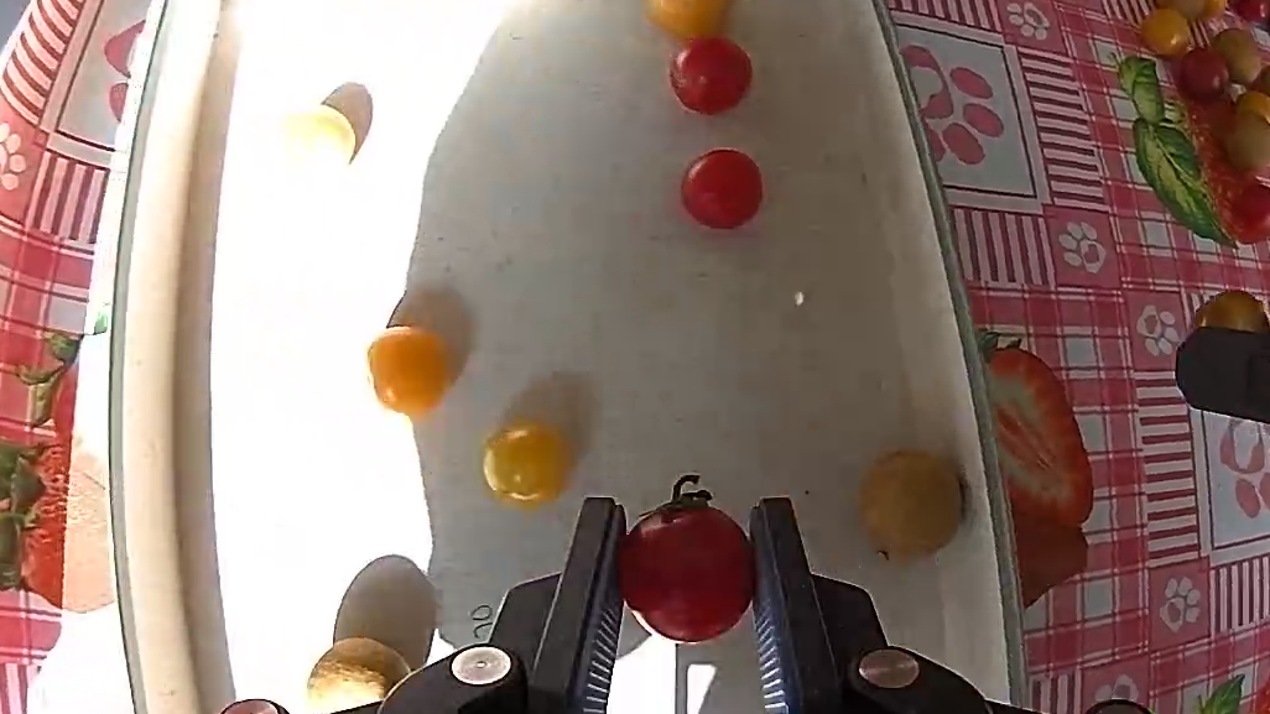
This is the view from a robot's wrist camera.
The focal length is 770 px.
Looking from the camera, should the label 'the red cherry tomato at (683, 561) is on the right of the yellow fruit at (1165, 30)' be rejected?
A) no
B) yes
B) yes
If the red cherry tomato at (683, 561) and the yellow cherry tomato at (526, 460) were lined up directly in front of the lens without changing how far each is from it, which would stay fully visible, the red cherry tomato at (683, 561) or the yellow cherry tomato at (526, 460)?
A) the yellow cherry tomato
B) the red cherry tomato
B) the red cherry tomato
